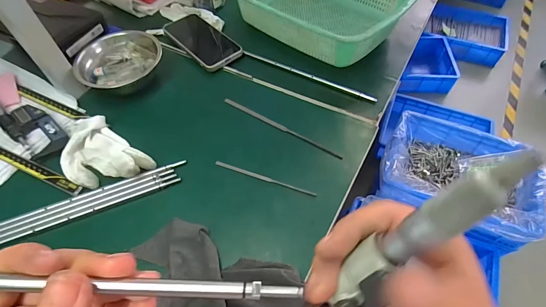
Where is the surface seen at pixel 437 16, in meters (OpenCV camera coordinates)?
(0.785, -0.653, 1.498)

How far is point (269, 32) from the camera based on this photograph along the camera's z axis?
0.54 m

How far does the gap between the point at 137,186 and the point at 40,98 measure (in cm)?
24.9

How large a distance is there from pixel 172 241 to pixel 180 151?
0.13 metres

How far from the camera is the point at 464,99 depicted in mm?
1441

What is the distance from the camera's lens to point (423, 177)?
94.0 centimetres

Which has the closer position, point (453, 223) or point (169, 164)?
point (453, 223)

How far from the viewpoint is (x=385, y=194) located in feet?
2.84

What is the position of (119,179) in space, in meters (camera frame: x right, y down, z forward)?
(-0.199, 0.034, 0.406)

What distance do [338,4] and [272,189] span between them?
40.4cm

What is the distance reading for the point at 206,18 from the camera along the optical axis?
1.898 ft

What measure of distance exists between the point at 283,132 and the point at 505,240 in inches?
27.64

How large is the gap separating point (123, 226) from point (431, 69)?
151.9 centimetres

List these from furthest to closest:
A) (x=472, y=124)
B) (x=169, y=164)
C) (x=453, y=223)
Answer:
1. (x=472, y=124)
2. (x=169, y=164)
3. (x=453, y=223)

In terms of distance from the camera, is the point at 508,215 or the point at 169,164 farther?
the point at 508,215

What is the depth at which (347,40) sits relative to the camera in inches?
16.86

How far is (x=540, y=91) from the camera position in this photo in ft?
4.37

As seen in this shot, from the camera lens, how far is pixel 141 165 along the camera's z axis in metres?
0.41

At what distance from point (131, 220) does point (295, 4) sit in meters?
0.48

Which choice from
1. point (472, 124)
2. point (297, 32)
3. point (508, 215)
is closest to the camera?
point (297, 32)

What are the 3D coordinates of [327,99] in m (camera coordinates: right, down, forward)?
(0.083, -0.082, 0.479)

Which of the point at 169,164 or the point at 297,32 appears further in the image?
the point at 297,32

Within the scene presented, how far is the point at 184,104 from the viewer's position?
19.04 inches
